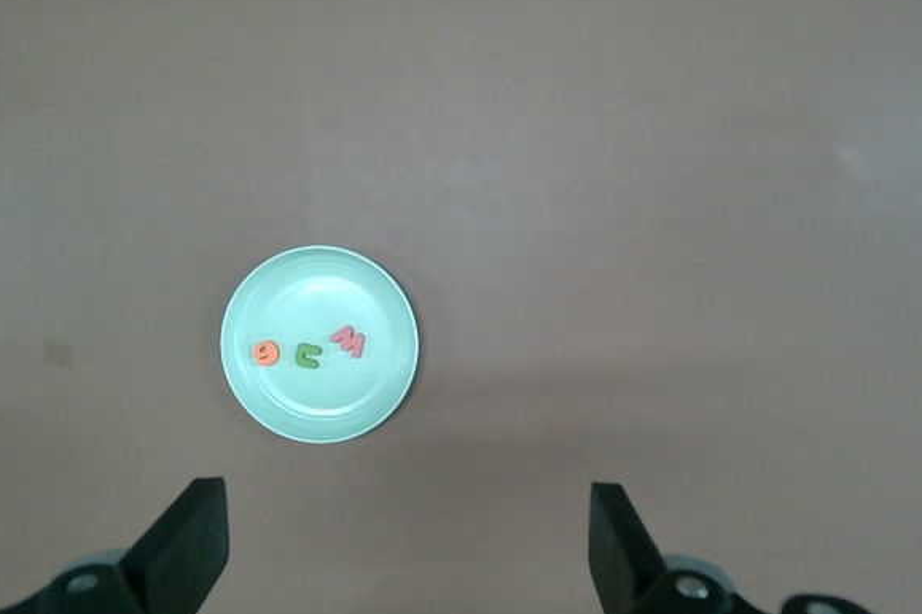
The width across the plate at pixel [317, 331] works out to 19.9 cm.
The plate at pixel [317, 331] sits 63.7 cm from the camera.
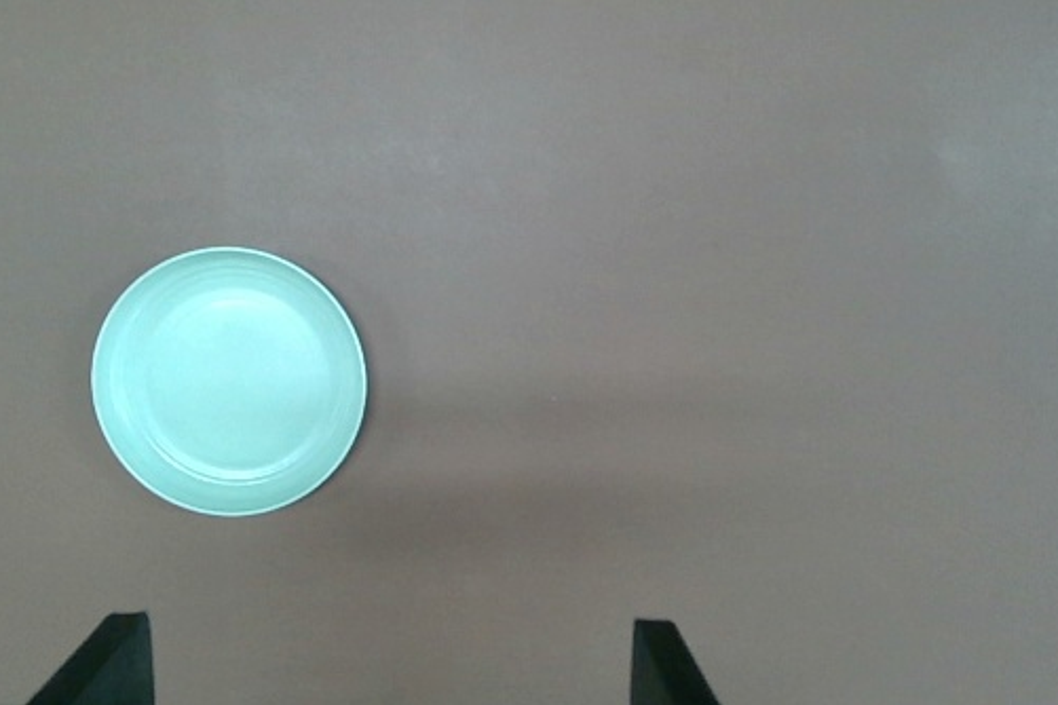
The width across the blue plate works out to 20.0 cm.
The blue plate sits 61.5 cm from the camera.
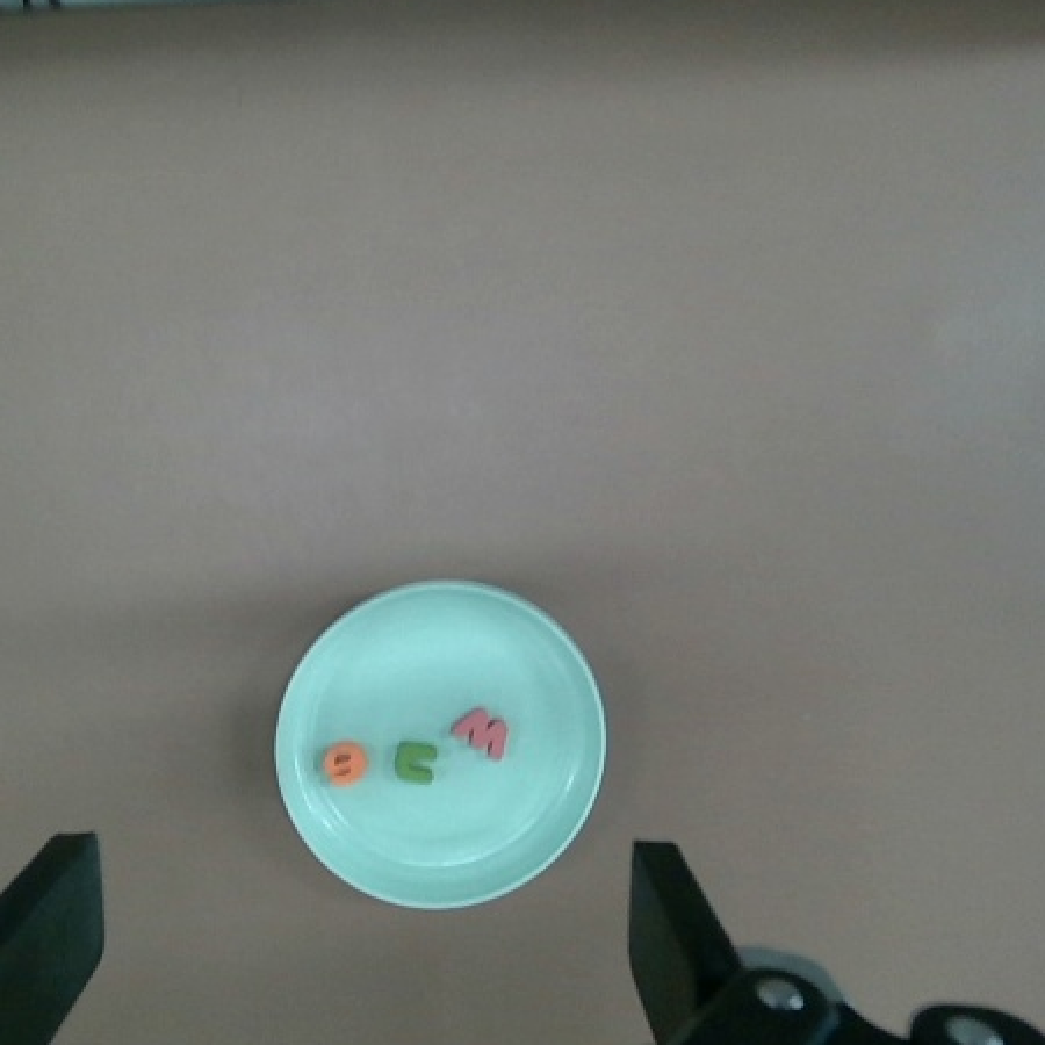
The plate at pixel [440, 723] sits 56.0 cm from the camera.
